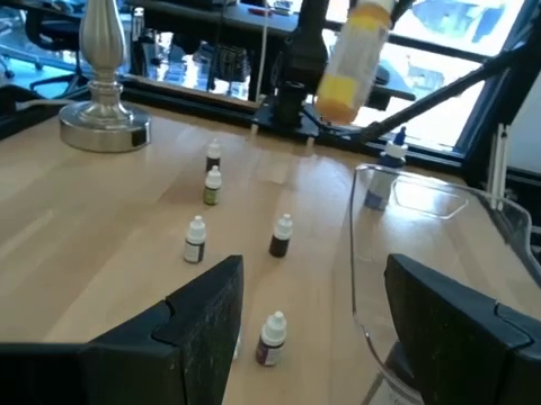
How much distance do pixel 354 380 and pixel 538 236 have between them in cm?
63.8

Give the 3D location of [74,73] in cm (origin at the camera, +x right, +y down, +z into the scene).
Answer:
(-172.8, -114.0, 321.1)

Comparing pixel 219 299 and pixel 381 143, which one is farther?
pixel 381 143

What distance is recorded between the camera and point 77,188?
0.427m

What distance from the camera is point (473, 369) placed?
63 mm

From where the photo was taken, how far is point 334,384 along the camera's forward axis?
27.2cm

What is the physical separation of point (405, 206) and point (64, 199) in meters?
0.455

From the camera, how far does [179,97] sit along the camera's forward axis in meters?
0.743

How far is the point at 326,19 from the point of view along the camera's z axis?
2.091 feet

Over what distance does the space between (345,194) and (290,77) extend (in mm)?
233

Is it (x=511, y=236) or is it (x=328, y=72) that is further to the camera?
(x=511, y=236)

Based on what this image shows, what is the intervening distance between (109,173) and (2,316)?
236 millimetres

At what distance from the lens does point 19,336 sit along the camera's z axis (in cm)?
25.5

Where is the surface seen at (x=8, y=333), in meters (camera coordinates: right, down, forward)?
(-0.187, 0.094, 0.256)

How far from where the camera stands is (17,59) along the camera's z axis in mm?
3536

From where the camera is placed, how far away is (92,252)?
1.122 feet

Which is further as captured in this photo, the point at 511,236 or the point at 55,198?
the point at 511,236

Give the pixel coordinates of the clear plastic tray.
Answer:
[358,259]
